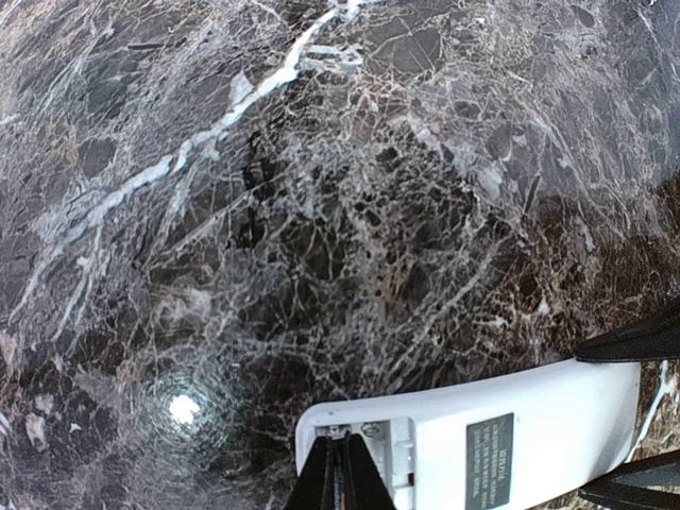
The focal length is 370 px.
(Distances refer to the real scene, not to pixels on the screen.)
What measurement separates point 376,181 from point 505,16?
0.11 metres

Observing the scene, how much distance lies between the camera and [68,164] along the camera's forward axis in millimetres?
111

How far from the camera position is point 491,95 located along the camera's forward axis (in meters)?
0.13

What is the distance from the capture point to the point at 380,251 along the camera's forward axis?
117 millimetres

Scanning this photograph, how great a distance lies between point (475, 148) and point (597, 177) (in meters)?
0.06

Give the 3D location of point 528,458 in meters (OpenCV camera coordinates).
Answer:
(0.065, 0.066, 0.095)

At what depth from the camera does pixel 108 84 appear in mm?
115

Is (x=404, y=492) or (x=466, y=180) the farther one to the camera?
(x=466, y=180)

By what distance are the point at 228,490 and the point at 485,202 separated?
0.14m

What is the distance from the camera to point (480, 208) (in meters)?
0.12

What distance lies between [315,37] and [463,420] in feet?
0.47

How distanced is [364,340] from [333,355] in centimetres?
1.1

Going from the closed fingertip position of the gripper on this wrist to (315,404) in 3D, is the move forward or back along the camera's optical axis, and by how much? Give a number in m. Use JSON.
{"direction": "forward", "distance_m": 0.019}

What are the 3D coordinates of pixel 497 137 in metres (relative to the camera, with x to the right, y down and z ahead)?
(0.064, -0.045, 0.124)

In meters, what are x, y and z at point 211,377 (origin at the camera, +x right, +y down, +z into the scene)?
(-0.039, 0.039, 0.110)

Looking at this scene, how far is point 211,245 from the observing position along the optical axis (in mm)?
113

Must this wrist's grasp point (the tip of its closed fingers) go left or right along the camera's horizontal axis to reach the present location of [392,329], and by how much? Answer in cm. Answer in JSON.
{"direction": "right", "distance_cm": 1.7}

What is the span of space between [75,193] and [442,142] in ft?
0.45

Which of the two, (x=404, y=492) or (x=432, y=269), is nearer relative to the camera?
(x=404, y=492)

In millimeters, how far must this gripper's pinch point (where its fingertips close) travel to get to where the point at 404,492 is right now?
26

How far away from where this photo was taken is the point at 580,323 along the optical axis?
0.397 feet

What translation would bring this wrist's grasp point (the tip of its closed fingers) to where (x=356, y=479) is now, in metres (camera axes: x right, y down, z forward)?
(0.003, -0.006, -0.024)

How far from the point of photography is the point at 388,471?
96 millimetres

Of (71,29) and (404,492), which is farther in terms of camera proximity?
(71,29)

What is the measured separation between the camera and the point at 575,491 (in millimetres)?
115
